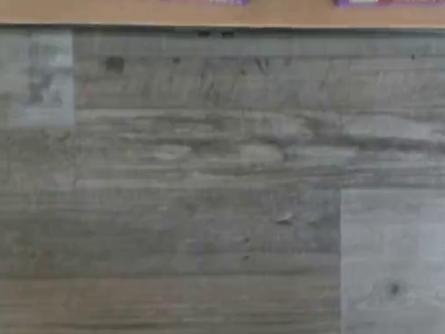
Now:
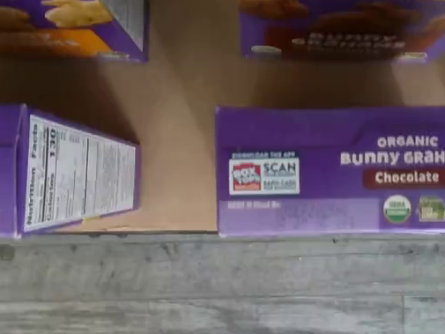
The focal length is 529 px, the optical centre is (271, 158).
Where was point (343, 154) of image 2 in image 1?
out of view
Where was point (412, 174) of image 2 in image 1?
out of view
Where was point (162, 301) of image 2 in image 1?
[255, 111]
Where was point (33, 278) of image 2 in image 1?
[140, 87]
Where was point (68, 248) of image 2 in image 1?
[171, 61]
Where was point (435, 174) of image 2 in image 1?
out of view
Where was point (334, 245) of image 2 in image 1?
[412, 61]
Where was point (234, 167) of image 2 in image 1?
out of view
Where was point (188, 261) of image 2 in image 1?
[278, 75]
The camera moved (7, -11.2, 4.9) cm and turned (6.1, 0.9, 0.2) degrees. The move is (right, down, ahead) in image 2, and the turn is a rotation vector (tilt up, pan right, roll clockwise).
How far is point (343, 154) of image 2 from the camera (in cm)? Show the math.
In image 1: out of view, so can't triangulate
Depth by eye ~ 18.8 cm
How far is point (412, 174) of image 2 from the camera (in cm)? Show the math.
In image 1: out of view, so can't triangulate
Depth by eye ~ 18.8 cm
